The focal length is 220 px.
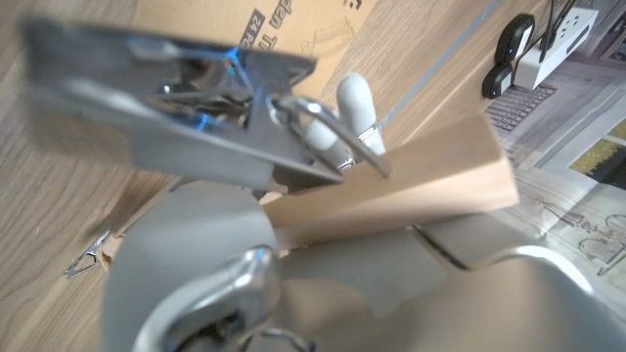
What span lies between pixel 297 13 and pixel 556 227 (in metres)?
0.530

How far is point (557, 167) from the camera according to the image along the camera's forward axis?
1.391ft

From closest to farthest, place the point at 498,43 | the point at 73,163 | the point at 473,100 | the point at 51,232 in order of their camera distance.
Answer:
the point at 73,163 < the point at 51,232 < the point at 498,43 < the point at 473,100

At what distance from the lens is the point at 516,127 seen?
1.652 feet

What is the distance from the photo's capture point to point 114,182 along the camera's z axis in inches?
9.23

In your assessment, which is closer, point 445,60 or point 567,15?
point 445,60

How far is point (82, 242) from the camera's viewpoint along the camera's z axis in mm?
253

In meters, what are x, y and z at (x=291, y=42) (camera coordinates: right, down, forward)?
(-0.013, -0.103, 0.177)

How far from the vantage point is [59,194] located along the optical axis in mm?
216

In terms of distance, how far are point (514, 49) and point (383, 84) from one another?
30.0 cm

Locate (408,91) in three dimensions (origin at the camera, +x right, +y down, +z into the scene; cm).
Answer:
(17.3, -14.3, 37.6)

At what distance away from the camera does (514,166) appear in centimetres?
46.5

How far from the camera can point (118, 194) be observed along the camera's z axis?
0.243m

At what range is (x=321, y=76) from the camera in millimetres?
206

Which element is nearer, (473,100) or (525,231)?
(525,231)

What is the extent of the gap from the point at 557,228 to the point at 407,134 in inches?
11.48

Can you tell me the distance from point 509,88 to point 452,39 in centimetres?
34.2

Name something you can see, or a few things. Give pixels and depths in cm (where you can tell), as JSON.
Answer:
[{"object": "package", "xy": [245, 28], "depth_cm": 15.7}, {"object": "pale bar", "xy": [401, 196]}]
